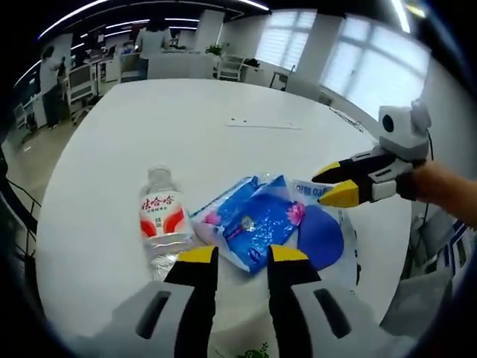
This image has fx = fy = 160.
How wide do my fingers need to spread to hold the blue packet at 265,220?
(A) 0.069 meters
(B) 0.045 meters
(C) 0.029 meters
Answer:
A
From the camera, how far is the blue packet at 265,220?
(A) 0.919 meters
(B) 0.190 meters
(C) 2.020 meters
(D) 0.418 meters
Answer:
B
